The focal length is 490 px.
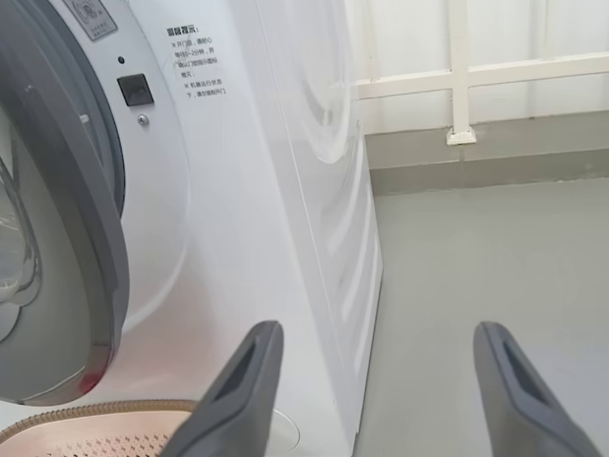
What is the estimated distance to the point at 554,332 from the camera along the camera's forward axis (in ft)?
2.098

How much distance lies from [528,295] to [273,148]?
1.789 ft

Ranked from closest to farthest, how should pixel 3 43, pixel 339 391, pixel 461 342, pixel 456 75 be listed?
pixel 3 43
pixel 339 391
pixel 461 342
pixel 456 75

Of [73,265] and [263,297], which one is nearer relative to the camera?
[73,265]

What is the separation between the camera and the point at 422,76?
102.1 cm

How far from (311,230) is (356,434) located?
28.7 cm

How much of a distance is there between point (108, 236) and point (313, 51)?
0.283m

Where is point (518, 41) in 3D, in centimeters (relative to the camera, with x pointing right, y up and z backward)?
(46.3, 40.1, -100.4)

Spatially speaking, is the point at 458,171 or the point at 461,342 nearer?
the point at 461,342

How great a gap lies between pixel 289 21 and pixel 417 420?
462 millimetres

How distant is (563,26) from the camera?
3.189ft

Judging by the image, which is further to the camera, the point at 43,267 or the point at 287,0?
the point at 287,0

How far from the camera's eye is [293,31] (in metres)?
0.425

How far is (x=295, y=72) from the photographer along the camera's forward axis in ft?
1.389

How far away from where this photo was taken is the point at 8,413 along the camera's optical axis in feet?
1.962

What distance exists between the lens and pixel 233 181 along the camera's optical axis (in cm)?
37.0

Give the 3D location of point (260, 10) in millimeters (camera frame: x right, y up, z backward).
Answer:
(-29, 154, -355)

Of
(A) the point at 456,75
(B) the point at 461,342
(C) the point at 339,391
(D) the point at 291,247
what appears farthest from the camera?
(A) the point at 456,75

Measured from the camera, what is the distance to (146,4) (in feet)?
1.051

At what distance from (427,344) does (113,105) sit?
1.665ft

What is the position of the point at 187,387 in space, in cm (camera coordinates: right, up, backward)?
(-11.8, -16.5, -50.5)

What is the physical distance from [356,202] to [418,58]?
548mm

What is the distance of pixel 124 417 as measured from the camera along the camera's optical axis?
1.745 feet
